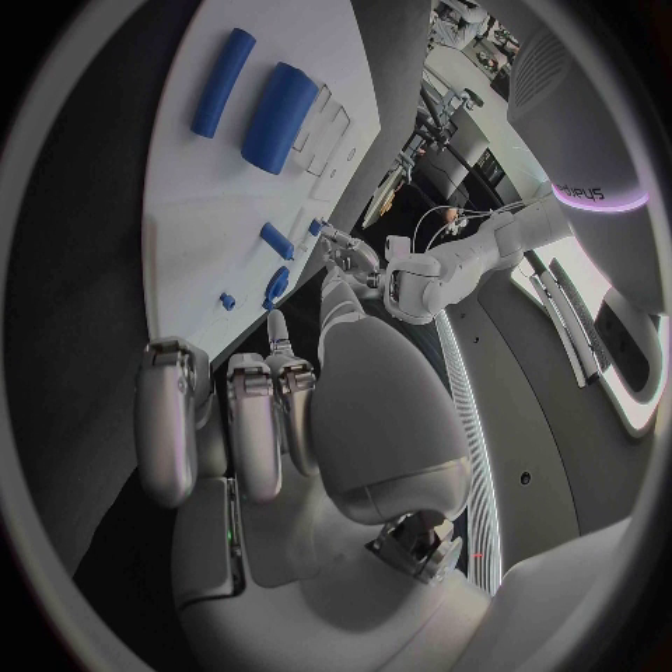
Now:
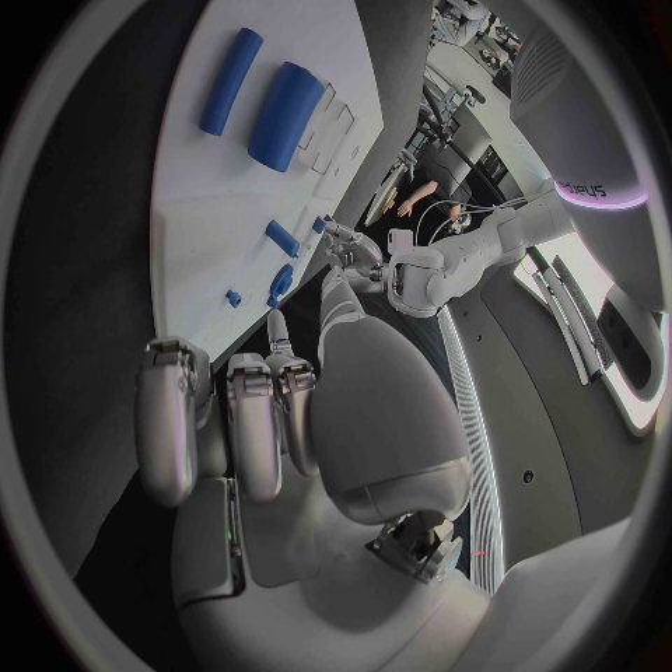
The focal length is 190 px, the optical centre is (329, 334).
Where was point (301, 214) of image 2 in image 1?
[297, 217]
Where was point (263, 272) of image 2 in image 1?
[258, 274]
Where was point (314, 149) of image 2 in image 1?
[309, 151]
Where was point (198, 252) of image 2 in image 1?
[190, 255]
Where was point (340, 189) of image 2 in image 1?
[337, 192]
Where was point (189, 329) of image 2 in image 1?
[183, 331]
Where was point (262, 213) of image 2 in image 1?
[256, 215]
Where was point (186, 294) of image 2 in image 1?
[179, 297]
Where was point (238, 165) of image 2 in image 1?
[231, 167]
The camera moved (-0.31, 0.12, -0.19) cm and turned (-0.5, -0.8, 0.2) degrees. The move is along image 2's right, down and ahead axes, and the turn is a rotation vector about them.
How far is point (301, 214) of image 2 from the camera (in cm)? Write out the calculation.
In image 1: (297, 217)
Lens distortion: too large to triangulate
Estimated depth ≈ 25.9 cm
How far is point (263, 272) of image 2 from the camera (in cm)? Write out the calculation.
In image 1: (258, 274)
Lens distortion: too large to triangulate
Estimated depth ≈ 25.2 cm
